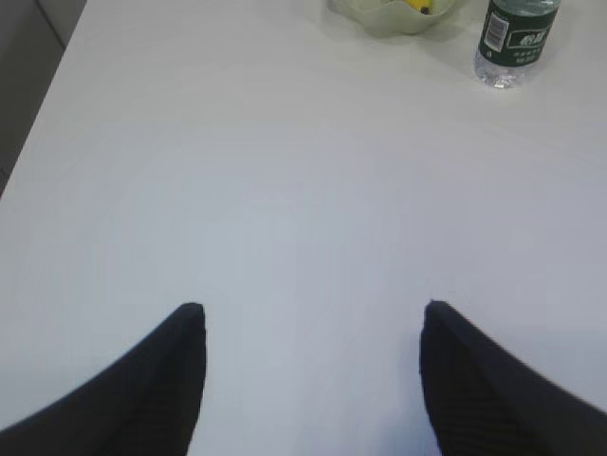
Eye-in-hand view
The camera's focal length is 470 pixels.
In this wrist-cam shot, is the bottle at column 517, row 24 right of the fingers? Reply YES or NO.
YES
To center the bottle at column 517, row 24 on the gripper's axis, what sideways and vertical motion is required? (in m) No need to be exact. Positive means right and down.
(0.18, -0.08)
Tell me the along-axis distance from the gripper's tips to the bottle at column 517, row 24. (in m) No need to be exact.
0.35
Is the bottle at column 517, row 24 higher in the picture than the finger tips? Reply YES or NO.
YES
